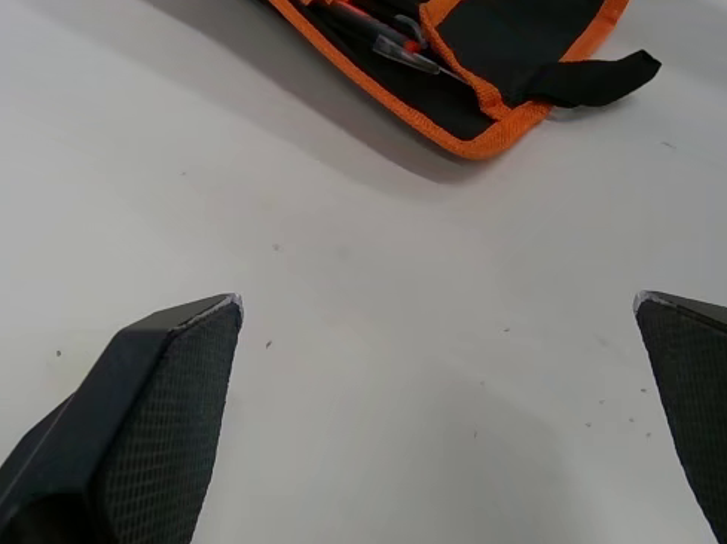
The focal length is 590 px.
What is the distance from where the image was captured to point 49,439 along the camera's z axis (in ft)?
0.199

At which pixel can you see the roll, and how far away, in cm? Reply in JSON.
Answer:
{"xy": [510, 5], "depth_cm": 24.3}

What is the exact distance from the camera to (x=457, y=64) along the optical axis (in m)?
0.203

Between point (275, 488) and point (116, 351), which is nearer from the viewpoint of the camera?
point (116, 351)

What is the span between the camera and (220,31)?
0.218 m

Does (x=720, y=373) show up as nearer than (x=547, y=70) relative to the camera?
Yes

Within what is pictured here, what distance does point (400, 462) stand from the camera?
0.122 m

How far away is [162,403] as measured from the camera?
0.230 feet

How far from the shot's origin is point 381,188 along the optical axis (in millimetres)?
175

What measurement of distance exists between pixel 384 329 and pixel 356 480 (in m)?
0.038

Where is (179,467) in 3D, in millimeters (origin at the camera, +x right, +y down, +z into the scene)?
(-23, 25, 75)

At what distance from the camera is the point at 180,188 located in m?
0.165

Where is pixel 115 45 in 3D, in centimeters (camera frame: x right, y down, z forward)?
(-8.6, -7.9, 20.4)

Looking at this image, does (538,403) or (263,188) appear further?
(263,188)

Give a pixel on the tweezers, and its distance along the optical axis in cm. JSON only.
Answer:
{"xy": [387, 39], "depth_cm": 20.6}

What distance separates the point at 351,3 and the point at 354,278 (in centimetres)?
13.2

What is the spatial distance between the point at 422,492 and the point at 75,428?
7.6 centimetres

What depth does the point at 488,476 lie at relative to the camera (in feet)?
0.400

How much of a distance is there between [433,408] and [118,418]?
81 mm
